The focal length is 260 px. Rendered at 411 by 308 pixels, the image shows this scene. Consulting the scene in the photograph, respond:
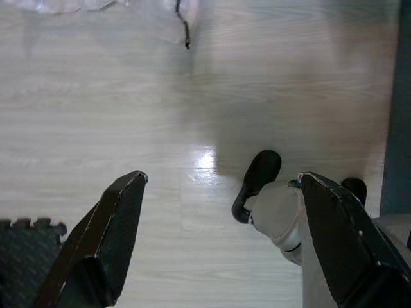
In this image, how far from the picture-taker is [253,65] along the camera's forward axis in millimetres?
593

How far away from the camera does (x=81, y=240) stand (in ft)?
0.23

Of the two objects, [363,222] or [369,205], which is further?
[369,205]

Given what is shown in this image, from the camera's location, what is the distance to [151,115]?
2.092 ft

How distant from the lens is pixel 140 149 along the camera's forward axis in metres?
0.65

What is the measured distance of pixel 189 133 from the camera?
0.64 metres

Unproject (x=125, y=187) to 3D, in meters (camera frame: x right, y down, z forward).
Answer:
(-0.028, 0.011, 0.087)

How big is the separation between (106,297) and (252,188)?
1.731ft

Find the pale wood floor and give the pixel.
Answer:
(96, 127)

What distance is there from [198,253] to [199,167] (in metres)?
0.23

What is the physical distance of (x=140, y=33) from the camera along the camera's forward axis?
60.1 centimetres

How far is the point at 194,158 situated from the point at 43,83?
16.39 inches

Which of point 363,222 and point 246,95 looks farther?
point 246,95

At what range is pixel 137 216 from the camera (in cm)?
9.8

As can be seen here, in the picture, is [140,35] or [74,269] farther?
[140,35]

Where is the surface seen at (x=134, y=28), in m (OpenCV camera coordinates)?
(-0.170, -0.290, 0.599)

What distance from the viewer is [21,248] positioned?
0.72 meters

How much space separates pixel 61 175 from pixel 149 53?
390mm
